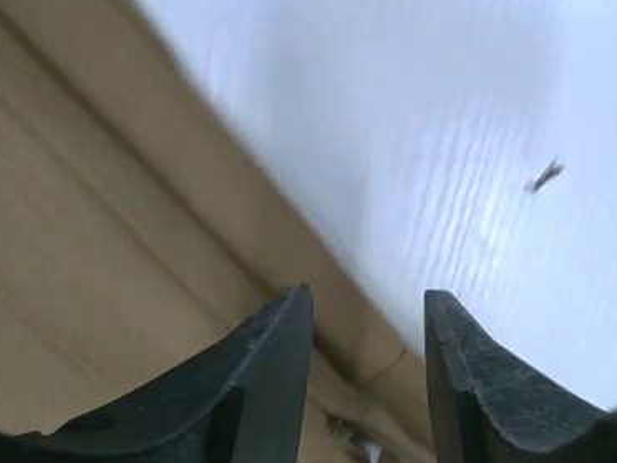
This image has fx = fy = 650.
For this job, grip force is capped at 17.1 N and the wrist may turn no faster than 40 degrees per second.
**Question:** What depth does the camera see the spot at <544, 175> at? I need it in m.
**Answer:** 0.197 m.

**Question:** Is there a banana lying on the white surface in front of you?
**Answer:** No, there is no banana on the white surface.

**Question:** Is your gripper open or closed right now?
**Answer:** It's open

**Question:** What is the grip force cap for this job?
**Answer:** 17.1 N

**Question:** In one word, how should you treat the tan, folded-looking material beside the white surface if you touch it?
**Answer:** Gently

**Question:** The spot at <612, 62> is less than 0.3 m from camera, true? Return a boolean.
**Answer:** True

